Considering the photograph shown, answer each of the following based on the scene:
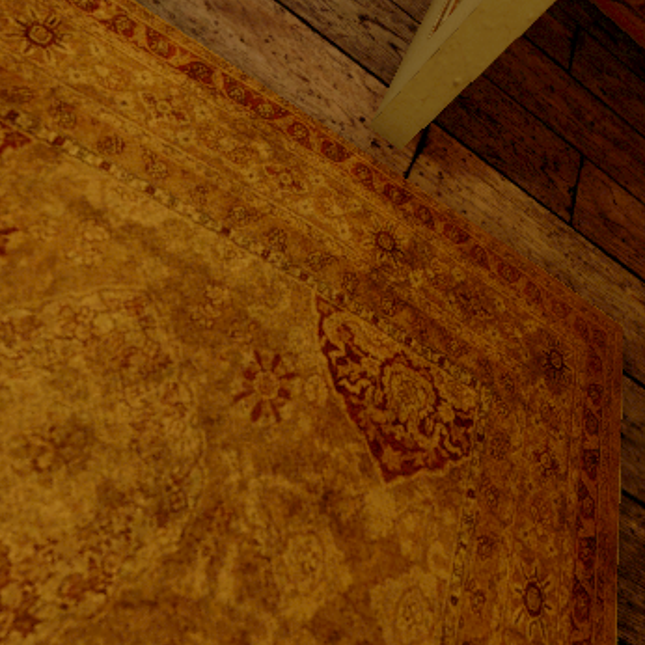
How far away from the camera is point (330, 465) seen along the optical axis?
31.6 inches

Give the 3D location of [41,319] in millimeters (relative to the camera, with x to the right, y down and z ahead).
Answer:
(-318, -8, 691)

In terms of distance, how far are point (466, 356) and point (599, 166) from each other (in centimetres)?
73

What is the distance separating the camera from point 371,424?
2.79 ft

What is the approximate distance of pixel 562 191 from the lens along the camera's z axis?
1.27 metres

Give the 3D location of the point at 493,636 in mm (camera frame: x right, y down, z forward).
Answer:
(228, 410, 836)

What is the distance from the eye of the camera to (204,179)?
845 mm

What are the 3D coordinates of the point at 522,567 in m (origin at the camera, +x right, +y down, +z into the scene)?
(0.29, 0.35, 0.89)

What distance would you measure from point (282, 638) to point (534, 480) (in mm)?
459

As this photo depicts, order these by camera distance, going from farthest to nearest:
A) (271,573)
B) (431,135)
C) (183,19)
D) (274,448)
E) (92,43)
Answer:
(431,135) → (183,19) → (92,43) → (274,448) → (271,573)

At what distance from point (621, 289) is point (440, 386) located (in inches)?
23.0

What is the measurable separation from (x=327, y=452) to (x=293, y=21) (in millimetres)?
770

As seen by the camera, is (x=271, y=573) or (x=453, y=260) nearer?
(x=271, y=573)

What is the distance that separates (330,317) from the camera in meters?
0.87

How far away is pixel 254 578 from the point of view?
717 mm

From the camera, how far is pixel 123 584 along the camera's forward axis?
2.15ft

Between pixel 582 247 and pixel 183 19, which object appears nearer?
pixel 183 19

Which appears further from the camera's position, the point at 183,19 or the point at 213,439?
the point at 183,19

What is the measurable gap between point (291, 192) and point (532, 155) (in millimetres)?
640

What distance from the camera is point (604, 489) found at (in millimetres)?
1019

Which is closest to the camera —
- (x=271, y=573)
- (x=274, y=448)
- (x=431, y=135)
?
(x=271, y=573)

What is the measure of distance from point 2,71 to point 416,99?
0.60m

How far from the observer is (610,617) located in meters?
0.94
